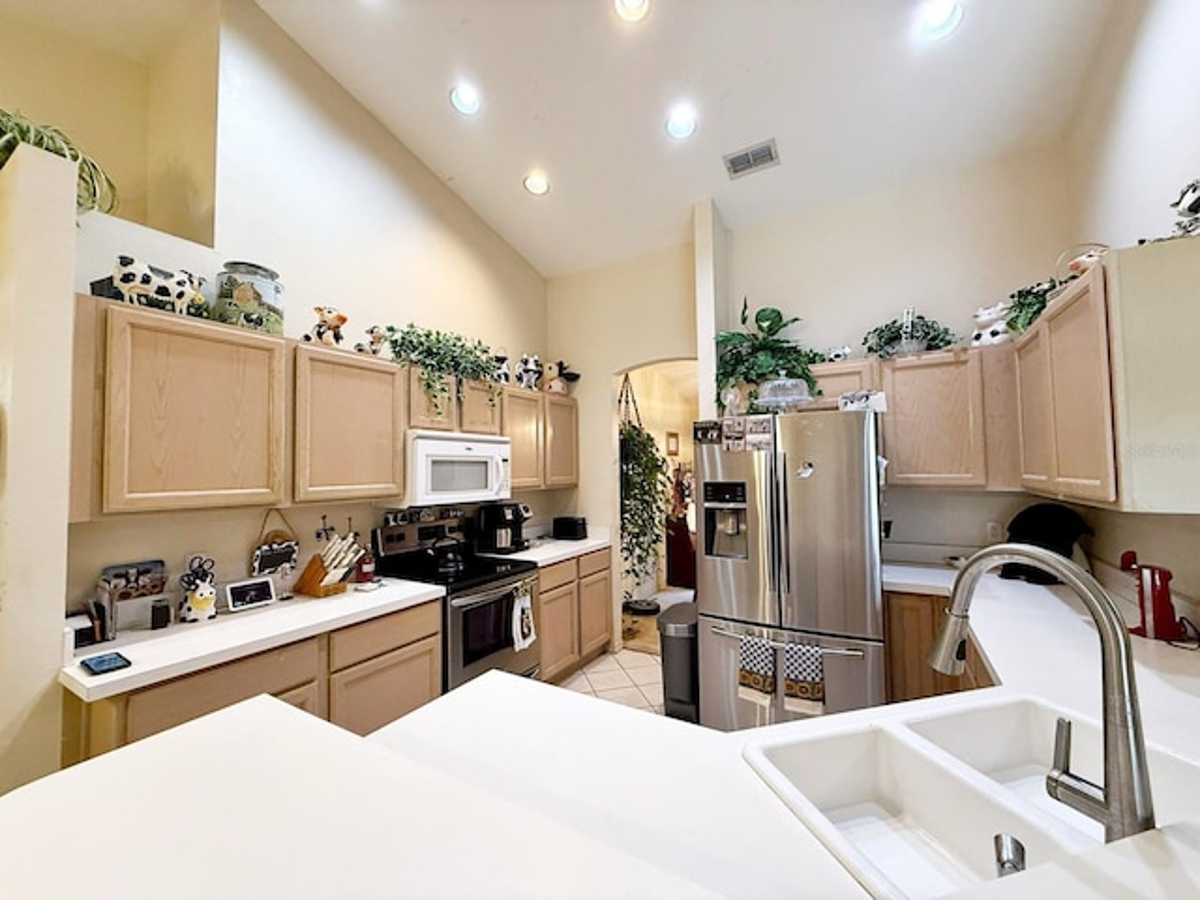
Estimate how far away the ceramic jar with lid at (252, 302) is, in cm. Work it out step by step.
Edges: (248, 261), (248, 328)
Actual size: about 28.8 cm
Size in pixels = 328 - 261 = 67 px
Focal length: about 500 px
Depth = focal length * actual size / size in pixels = 500 * 28.8 / 67 = 214.9 cm
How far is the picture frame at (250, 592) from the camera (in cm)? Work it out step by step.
Edges: (225, 599), (274, 588)
Actual size: about 22.3 cm
Size in pixels = sqrt((274 - 225)^2 + (599 - 588)^2) = 50 px
Depth = focal length * actual size / size in pixels = 500 * 22.3 / 50 = 223.0 cm
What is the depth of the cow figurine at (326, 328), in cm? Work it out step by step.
Edges: (305, 334), (340, 344)
Actual size: about 18.3 cm
Size in pixels = sqrt((340 - 305)^2 + (344 - 334)^2) = 36 px
Depth = focal length * actual size / size in pixels = 500 * 18.3 / 36 = 254.2 cm
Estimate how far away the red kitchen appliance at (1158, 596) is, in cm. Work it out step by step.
Edges: (1133, 550), (1149, 638)
Actual size: about 28.8 cm
Size in pixels = sqrt((1149 - 1133)^2 + (638 - 550)^2) = 89 px
Depth = focal length * actual size / size in pixels = 500 * 28.8 / 89 = 161.8 cm
